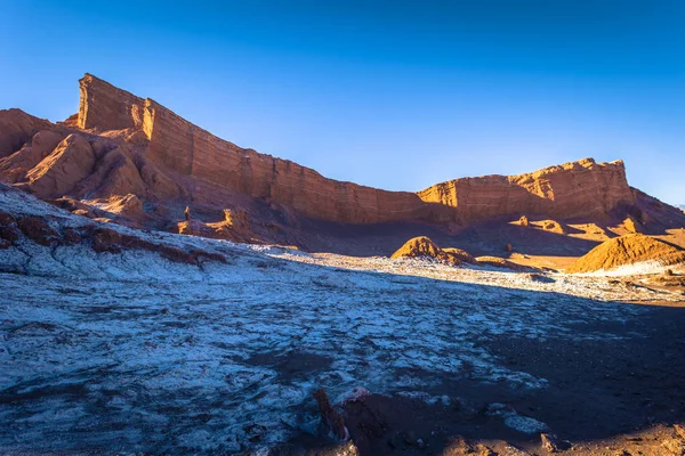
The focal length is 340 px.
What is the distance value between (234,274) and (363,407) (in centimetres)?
840

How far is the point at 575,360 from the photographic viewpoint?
4832mm

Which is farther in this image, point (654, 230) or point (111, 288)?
point (654, 230)

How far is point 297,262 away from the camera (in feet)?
43.3

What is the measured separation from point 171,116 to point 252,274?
26428mm

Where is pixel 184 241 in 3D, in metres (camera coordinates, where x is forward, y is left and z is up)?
(11.78, 5.49, -0.46)

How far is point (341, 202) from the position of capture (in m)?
40.3

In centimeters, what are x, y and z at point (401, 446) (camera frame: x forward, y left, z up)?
(257, -45, -166)

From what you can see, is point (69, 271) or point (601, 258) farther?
point (601, 258)

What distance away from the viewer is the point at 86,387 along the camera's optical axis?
3.13 m

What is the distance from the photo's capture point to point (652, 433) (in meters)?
2.85

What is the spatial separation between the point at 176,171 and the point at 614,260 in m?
32.9

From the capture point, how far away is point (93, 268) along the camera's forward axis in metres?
8.30

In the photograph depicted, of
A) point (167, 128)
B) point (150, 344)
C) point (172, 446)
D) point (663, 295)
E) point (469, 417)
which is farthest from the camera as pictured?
point (167, 128)

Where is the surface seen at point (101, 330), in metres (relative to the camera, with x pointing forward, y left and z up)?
(4.77, 3.39, -1.43)

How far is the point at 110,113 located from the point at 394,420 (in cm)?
3808

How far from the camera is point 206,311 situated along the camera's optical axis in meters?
6.43

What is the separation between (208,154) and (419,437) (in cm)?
3402

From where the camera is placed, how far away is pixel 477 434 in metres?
2.74

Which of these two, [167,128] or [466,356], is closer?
[466,356]

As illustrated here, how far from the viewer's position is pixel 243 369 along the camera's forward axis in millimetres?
3879

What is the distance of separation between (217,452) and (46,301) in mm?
5370

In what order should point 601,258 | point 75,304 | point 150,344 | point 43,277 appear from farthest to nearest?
point 601,258 → point 43,277 → point 75,304 → point 150,344
